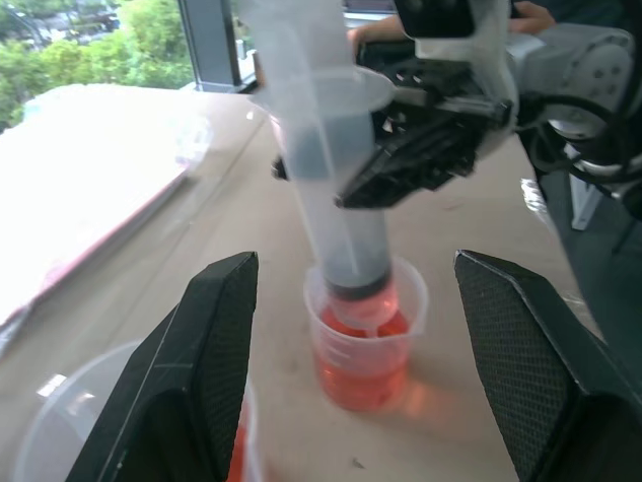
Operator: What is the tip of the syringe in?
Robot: a clear plastic cup
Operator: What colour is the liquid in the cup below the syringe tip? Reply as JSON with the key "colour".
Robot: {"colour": "red"}
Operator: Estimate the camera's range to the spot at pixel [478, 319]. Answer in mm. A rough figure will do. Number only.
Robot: 90
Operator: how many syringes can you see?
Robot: There is one syringe.
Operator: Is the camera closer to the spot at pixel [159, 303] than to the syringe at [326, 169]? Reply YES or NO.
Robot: NO.
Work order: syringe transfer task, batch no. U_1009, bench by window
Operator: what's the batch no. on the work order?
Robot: U_1009
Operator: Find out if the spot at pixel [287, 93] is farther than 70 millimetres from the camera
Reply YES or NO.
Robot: YES.
